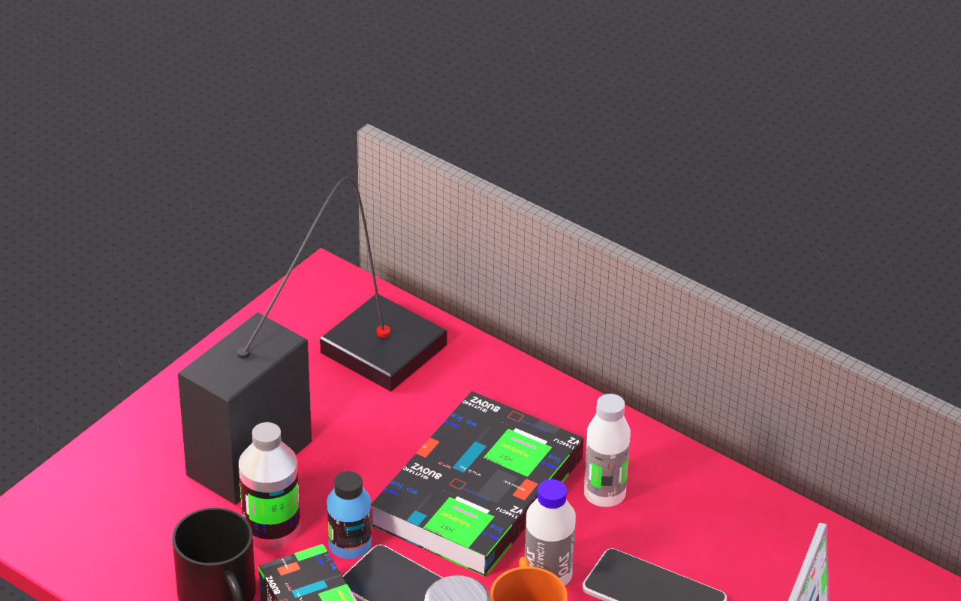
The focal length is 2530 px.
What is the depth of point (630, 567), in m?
2.708
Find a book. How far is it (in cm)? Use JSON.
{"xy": [475, 482], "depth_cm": 276.8}
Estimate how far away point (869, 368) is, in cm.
278.5
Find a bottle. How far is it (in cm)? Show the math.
Pixel: (551, 530)
Edges: (525, 530), (574, 533)
Span in pixels = √((574 - 525)² + (533 - 530)²) = 49 px
Real span ≈ 5.1 cm
Distance = focal length · real span / span in pixels = 2530 · 5.1 / 49 = 263.3 cm
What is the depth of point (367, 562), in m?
2.708
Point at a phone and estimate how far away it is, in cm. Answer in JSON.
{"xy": [643, 581], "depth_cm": 269.3}
